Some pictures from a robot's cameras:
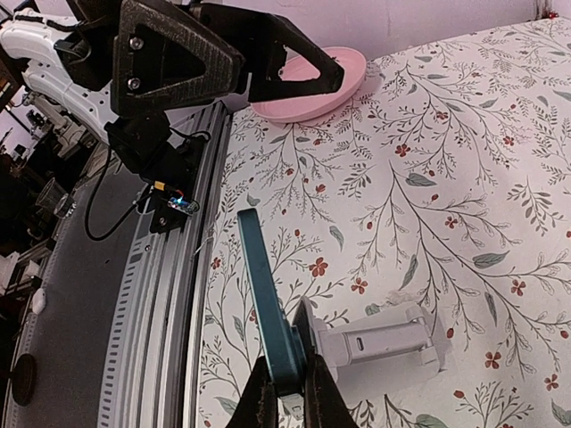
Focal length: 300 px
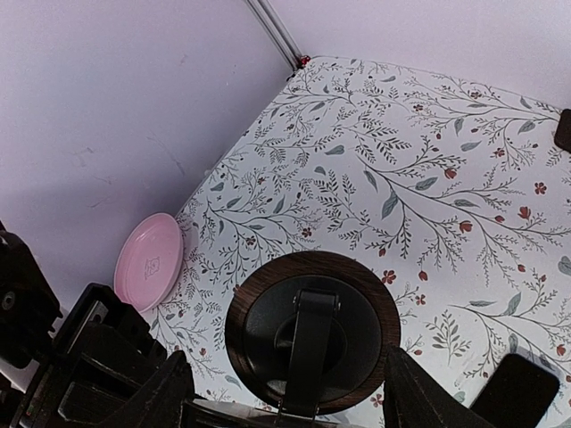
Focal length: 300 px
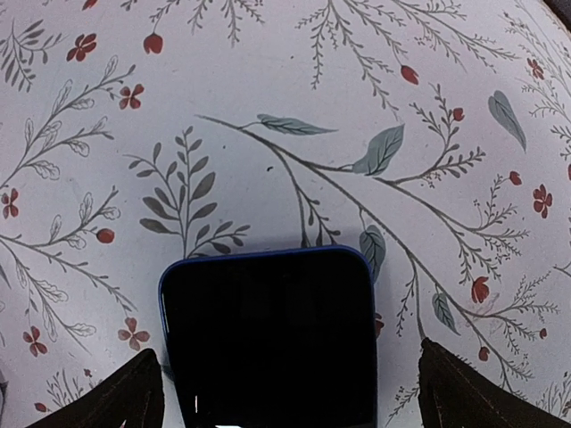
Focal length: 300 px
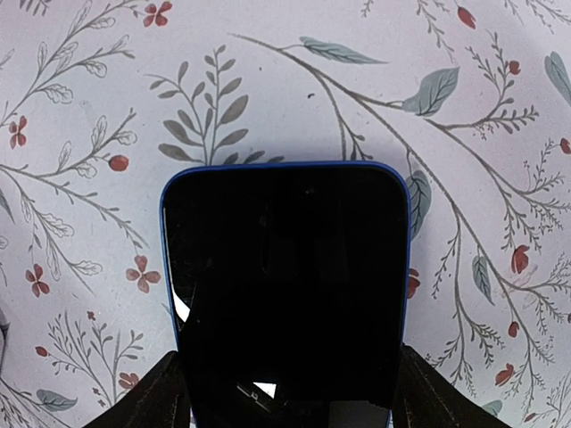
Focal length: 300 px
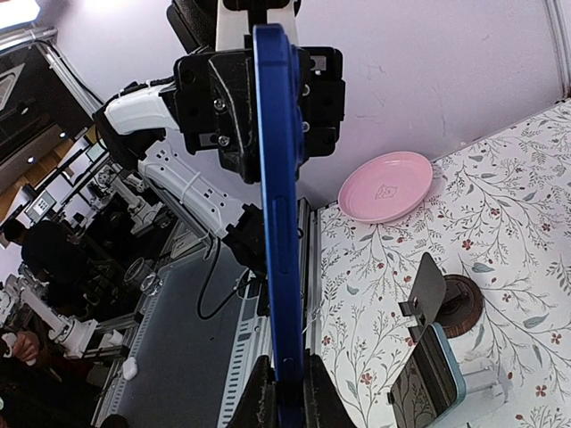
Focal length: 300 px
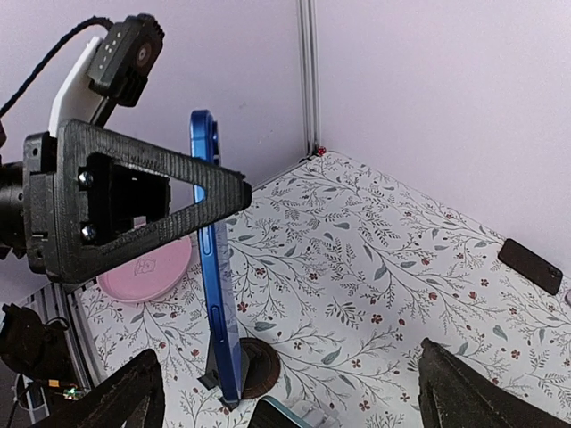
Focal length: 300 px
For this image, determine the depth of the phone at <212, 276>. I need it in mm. 123
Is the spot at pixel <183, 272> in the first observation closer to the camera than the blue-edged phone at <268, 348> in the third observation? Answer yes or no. no
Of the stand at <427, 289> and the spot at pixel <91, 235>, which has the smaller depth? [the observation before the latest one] stand at <427, 289>
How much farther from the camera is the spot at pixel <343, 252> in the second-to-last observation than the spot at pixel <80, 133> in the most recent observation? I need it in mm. 438
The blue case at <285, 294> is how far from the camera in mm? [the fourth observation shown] 83
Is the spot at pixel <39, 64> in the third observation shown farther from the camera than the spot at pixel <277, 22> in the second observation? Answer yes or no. no
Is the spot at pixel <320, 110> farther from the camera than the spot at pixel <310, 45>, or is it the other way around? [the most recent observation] spot at pixel <320, 110>
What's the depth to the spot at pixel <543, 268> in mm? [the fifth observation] 288
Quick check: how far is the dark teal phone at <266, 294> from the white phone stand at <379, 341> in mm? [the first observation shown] 126
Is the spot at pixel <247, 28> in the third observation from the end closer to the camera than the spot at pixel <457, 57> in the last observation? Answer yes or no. yes
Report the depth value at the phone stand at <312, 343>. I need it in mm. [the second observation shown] 127
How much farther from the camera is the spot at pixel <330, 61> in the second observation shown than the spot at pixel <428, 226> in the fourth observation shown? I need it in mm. 475
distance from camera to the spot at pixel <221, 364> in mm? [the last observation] 126
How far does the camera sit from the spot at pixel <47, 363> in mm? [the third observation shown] 93
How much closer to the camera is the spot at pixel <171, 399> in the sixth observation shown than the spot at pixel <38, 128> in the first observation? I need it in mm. 2171
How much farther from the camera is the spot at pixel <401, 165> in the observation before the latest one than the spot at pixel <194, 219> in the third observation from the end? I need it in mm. 512
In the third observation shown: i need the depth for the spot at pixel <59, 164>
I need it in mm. 101
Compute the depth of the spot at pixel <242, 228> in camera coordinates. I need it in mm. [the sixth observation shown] 600
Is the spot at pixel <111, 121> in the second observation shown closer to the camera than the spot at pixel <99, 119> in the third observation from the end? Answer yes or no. no
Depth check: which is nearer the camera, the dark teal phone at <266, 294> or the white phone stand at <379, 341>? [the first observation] dark teal phone
